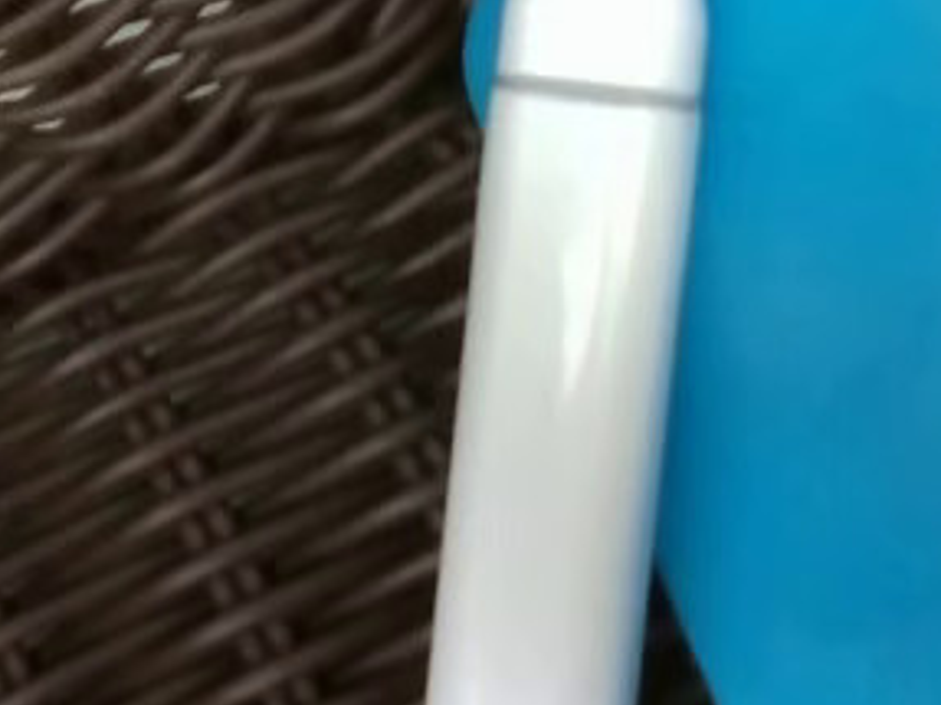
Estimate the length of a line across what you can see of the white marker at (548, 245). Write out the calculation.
Physical size ≈ 1.6 cm
Opposite edges: (475, 238), (684, 259)
Size in the image = √((684 − 475)² + (259 − 238)²) = 210 px
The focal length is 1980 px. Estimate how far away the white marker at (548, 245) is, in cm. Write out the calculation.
Depth = focal length × physical size ÷ size in the image = 1980 × 1.6 ÷ 210 = 15.1 cm
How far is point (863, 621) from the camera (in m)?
0.148
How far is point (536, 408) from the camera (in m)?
0.148
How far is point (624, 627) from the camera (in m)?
0.147
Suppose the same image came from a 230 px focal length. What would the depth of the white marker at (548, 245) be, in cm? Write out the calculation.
Depth = focal length × physical size ÷ size in the image = 230 × 1.6 ÷ 210 = 1.8 cm
